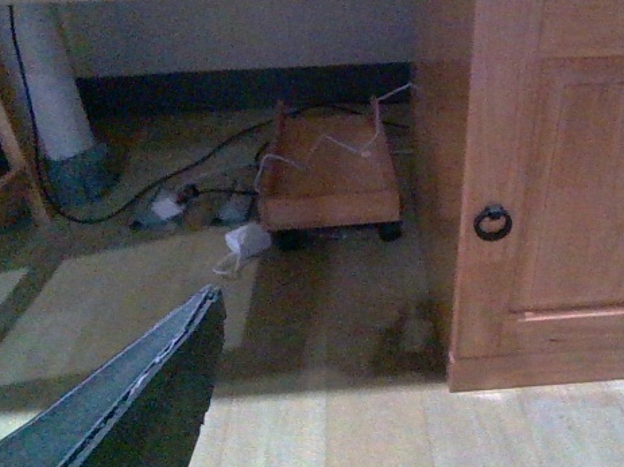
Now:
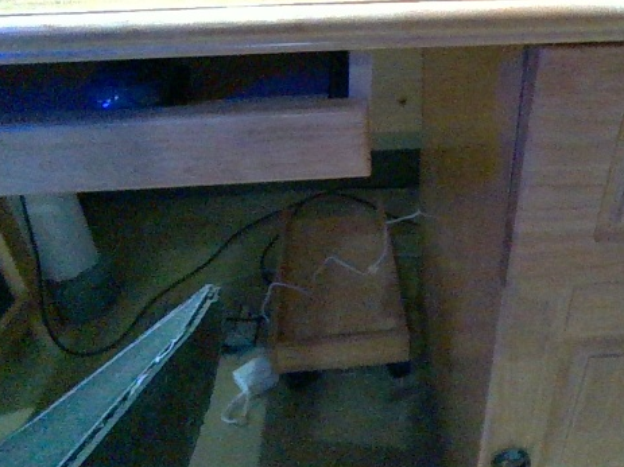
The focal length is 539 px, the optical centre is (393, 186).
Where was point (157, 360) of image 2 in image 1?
on the gripper
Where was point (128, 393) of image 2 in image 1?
on the gripper
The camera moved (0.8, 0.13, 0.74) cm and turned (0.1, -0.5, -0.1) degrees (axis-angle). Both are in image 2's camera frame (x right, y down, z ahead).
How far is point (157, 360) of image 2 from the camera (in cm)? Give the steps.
In image 1: it moves with the camera, so can't triangulate
Estimated depth ≈ 7.7 cm
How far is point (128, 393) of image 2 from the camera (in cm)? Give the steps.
In image 1: it moves with the camera, so can't triangulate
Estimated depth ≈ 7.1 cm
